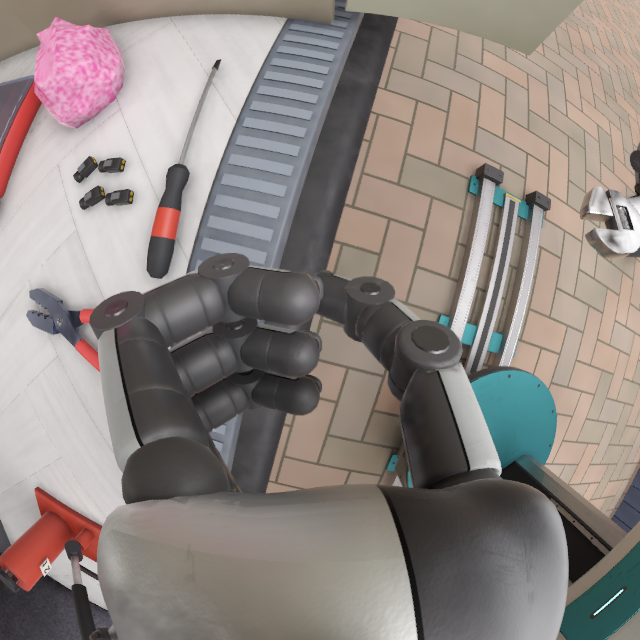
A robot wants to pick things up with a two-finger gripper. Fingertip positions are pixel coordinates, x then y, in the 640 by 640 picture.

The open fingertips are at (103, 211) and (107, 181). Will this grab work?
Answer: No

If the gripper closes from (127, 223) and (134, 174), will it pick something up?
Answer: Yes

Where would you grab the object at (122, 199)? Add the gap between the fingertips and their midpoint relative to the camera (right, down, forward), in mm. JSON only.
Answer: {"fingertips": [[119, 215], [123, 184]], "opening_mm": 38, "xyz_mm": [-229, -138, 285]}

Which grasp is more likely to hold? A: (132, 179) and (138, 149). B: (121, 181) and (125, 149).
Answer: B

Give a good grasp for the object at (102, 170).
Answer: [[110, 181], [116, 153]]

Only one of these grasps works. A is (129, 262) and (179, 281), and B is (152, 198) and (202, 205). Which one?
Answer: B

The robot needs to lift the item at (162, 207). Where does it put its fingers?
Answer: [[175, 156], [198, 157]]

